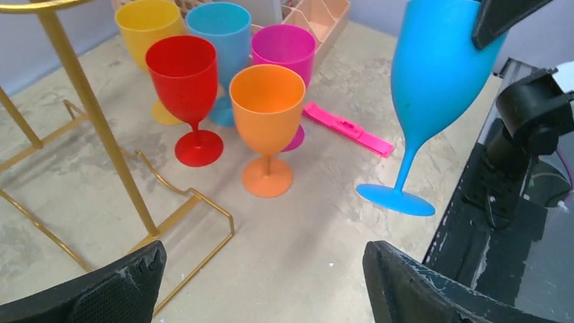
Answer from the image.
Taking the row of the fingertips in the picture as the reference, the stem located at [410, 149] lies above it.
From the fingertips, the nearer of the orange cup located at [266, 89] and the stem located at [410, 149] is the stem.
